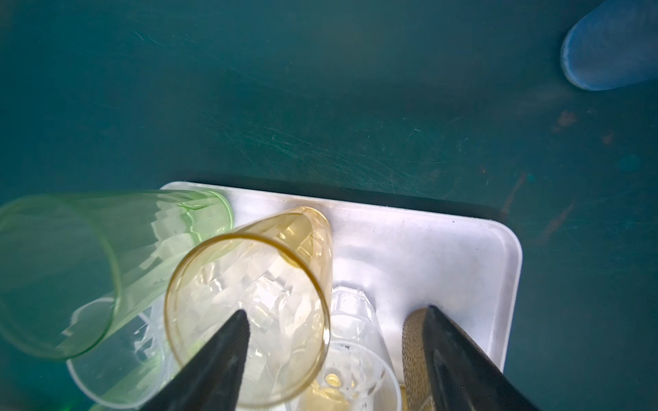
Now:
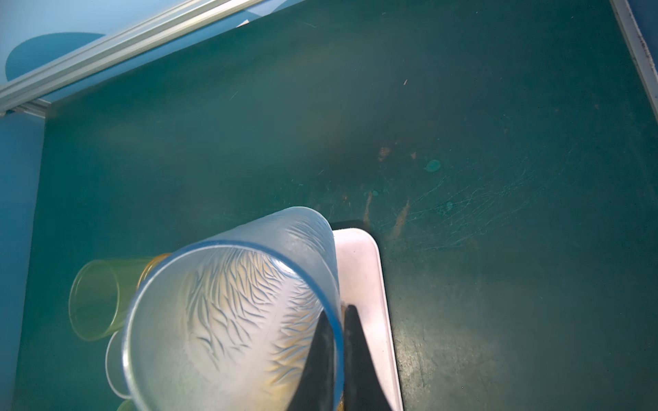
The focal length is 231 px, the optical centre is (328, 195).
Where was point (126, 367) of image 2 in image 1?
moved
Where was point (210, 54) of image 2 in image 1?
out of view
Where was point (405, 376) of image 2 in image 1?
hidden
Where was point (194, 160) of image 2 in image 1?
[223, 24]
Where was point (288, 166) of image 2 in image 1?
[403, 92]
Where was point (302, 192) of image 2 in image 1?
[418, 142]
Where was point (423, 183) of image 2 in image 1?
[604, 184]
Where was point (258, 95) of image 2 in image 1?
out of view
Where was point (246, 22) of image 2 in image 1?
out of view
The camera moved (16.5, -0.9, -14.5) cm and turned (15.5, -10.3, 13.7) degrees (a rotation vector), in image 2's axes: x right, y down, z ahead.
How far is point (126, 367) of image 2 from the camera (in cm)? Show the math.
Match in image 1: it moved, so can't triangulate
Depth: about 8.5 cm
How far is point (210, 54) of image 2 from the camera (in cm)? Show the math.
Match in image 1: out of view, so can't triangulate
Depth: about 46.2 cm
